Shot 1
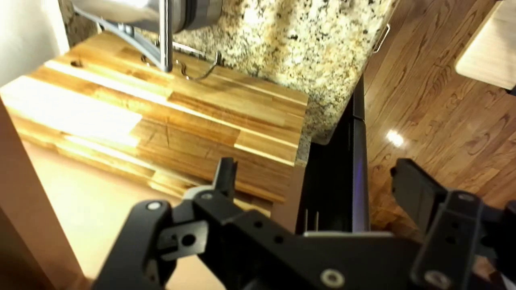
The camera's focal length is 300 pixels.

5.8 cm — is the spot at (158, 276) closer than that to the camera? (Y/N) N
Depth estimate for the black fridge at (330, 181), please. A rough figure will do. 77 cm
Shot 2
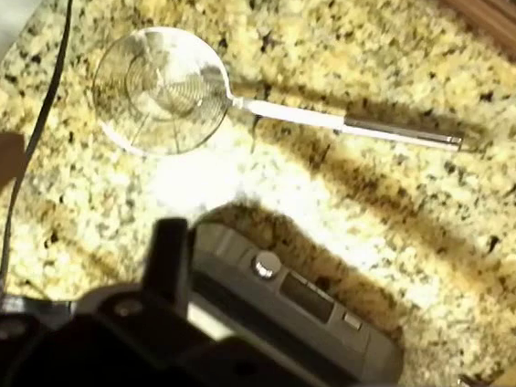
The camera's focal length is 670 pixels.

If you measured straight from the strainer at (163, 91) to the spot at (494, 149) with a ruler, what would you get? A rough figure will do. 35 cm
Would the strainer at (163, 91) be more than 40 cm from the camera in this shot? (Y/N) Y
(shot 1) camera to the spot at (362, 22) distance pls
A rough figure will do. 58 cm
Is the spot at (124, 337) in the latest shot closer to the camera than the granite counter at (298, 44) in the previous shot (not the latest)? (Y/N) Y
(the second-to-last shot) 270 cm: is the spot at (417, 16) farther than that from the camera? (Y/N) N
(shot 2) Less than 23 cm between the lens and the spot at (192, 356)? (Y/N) Y
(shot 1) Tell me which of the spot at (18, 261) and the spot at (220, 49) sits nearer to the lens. The spot at (18, 261)
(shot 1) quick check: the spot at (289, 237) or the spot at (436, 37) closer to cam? The spot at (289, 237)
